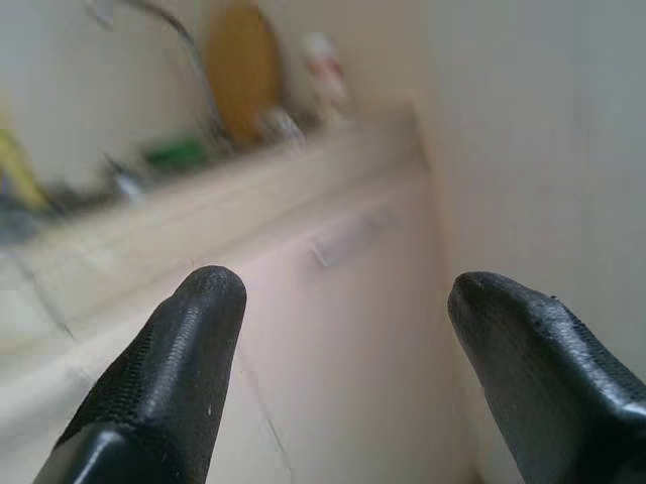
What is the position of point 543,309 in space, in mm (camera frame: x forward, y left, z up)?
(73, -38, -12)

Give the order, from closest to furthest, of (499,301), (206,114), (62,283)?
(499,301)
(62,283)
(206,114)

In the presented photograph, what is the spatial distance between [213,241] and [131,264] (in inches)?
3.40

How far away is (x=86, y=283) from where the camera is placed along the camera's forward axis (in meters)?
0.379

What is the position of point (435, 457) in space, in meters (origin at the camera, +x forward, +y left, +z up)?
(0.835, -0.222, -0.441)

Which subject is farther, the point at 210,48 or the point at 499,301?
the point at 210,48

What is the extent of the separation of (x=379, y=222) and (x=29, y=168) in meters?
0.696

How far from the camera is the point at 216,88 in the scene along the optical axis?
914mm

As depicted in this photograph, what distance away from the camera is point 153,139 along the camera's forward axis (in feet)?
3.024

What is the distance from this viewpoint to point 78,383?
391 mm

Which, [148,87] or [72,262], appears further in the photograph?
[148,87]

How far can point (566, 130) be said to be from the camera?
0.484 m

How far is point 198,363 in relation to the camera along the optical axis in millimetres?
69

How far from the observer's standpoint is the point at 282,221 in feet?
1.664

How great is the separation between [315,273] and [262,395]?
170 mm

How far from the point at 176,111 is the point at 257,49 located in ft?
0.857

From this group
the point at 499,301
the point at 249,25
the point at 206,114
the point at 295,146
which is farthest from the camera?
the point at 206,114

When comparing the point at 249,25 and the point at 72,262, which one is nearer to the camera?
the point at 72,262

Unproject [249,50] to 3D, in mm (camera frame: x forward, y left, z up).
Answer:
(821, 153, 380)

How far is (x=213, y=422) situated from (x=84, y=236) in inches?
14.27

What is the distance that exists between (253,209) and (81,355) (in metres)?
0.227

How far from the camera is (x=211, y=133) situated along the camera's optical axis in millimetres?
970

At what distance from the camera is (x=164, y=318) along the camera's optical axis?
7.2cm
